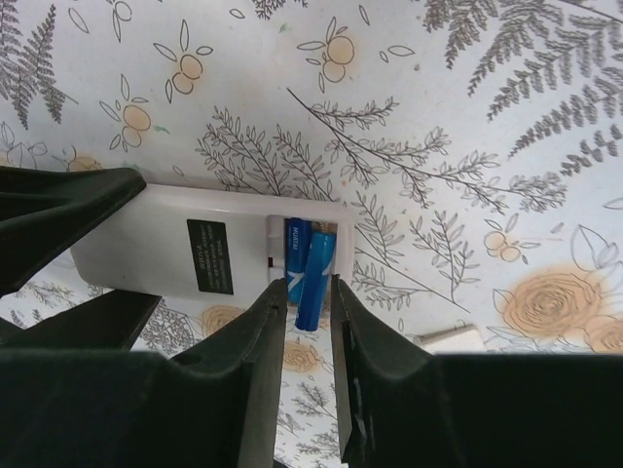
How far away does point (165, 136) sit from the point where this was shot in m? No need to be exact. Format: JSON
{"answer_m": 0.17}
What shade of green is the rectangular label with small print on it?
Black
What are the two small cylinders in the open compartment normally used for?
Powering small electronic devices
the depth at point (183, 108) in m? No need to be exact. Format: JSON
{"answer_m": 0.16}
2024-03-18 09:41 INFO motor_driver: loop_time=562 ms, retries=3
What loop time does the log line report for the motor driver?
The log line reports a loop time of 562 ms.
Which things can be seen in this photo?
White remote-like device, two blue batteries, small white piece, patterned cloth, black gripper
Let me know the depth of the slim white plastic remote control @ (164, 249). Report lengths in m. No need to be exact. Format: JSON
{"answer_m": 0.17}
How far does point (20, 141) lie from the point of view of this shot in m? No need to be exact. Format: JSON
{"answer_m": 0.19}
